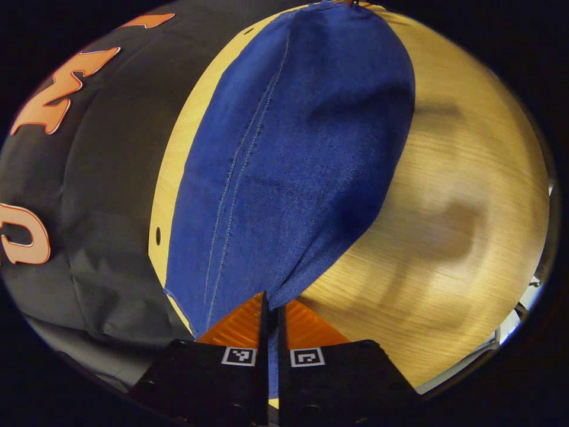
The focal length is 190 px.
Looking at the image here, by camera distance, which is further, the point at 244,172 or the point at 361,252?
the point at 244,172

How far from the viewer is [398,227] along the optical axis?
0.100 meters

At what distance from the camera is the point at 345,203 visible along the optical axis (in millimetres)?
116

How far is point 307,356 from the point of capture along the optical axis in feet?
0.191

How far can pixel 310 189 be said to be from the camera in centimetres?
13.2

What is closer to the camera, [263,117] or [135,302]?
[263,117]

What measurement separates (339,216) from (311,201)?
0.93 inches

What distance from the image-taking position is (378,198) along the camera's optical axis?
0.108m

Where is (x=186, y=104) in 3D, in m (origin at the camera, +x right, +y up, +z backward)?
(-0.291, 0.383, -0.432)

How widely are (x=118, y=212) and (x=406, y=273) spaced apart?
645 mm

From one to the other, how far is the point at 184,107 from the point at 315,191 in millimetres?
572

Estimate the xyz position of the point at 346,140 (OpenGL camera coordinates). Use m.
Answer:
(0.042, 0.056, -0.114)

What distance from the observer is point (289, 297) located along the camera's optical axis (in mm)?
126

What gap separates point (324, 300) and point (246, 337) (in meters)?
0.068

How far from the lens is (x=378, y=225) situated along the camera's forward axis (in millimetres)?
107

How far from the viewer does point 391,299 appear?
0.317 feet

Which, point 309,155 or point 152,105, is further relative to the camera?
point 152,105

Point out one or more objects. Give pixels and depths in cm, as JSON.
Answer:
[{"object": "jeans", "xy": [285, 160], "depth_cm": 15.0}]
